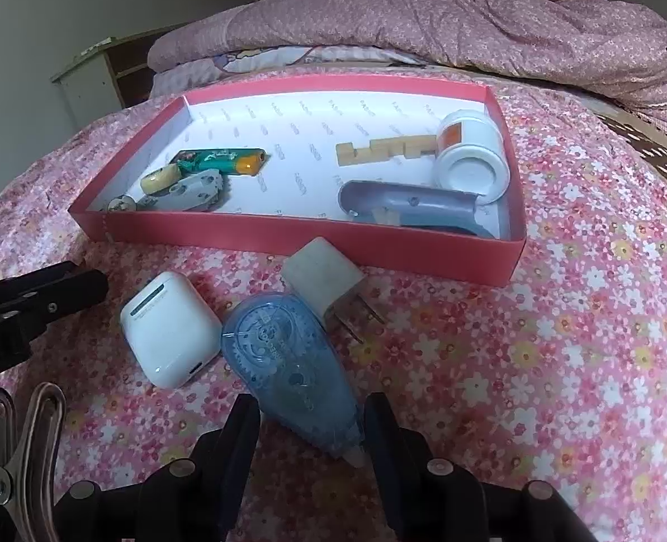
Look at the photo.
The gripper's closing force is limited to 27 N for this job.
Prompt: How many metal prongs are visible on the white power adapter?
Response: Two prongs

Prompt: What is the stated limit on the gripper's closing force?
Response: 27 N

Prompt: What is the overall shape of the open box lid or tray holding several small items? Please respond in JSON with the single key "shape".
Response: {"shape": "rectangular"}

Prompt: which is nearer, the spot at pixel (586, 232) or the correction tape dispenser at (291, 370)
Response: the correction tape dispenser at (291, 370)

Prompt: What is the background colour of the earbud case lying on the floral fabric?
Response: White

